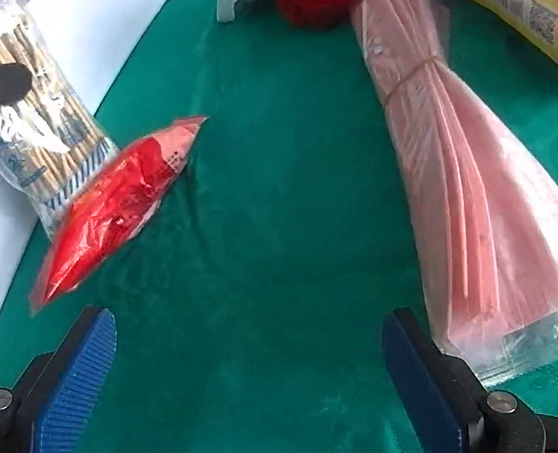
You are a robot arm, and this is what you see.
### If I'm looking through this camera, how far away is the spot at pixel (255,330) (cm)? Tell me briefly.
The z-distance from the camera to the spot at pixel (255,330) is 17.8 centimeters.

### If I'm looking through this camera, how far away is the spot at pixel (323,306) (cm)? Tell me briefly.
The z-distance from the camera to the spot at pixel (323,306) is 17.1 centimeters.

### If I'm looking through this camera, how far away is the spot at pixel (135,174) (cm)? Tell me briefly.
The z-distance from the camera to the spot at pixel (135,174) is 21.1 centimeters.

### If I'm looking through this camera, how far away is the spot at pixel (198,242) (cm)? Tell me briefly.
The z-distance from the camera to the spot at pixel (198,242) is 21.2 centimeters.

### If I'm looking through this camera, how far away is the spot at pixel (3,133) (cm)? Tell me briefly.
The z-distance from the camera to the spot at pixel (3,133) is 18.2 centimeters.

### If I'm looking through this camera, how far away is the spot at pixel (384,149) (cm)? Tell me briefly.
The z-distance from the camera to the spot at pixel (384,149) is 19.4 centimeters.

